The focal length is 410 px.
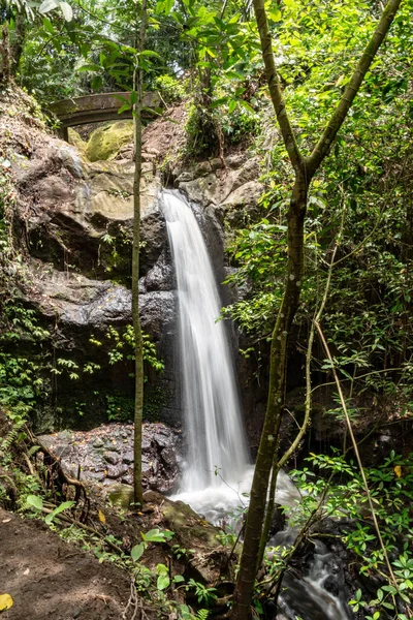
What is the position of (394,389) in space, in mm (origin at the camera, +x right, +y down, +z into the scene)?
(1895, 795, 4082)

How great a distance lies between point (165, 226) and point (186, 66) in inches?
365

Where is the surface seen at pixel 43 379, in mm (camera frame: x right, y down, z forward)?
(-2764, 1185, 6898)

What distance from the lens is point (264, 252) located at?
4.36 m

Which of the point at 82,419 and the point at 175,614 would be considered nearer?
the point at 175,614

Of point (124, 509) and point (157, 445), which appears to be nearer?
point (124, 509)

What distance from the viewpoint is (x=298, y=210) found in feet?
6.29

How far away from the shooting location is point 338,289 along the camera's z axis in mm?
4770

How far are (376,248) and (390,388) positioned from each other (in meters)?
1.94

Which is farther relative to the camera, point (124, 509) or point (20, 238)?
point (20, 238)

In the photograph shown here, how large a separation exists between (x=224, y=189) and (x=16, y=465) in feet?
25.3

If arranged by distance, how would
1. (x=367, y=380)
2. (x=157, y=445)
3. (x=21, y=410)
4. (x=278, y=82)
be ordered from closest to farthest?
(x=278, y=82) < (x=367, y=380) < (x=21, y=410) < (x=157, y=445)

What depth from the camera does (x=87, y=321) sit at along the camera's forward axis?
732 centimetres

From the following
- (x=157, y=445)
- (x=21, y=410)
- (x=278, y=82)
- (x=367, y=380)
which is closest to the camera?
(x=278, y=82)

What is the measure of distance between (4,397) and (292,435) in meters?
5.13

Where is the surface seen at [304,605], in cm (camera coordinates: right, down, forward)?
(102, 308, 425)

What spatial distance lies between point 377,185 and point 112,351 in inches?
202

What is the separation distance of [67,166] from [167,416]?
5.59m

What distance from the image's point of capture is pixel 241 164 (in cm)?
1005

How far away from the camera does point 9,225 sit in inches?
279

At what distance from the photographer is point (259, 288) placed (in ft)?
25.5

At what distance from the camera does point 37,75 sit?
37.6 ft

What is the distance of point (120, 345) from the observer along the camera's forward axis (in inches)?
289
